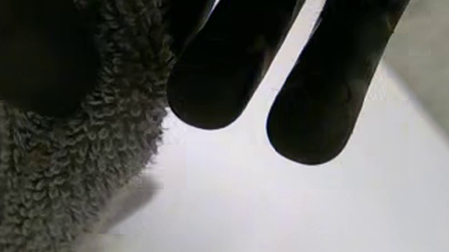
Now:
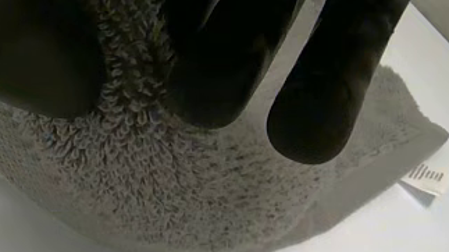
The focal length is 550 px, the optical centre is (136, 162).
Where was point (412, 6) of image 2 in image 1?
out of view
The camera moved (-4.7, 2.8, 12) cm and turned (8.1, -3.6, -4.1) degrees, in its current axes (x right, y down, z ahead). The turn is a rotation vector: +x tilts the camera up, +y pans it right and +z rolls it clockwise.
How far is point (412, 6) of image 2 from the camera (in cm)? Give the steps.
Same point in image 1: out of view, so can't triangulate
Estimated depth ~ 60.9 cm
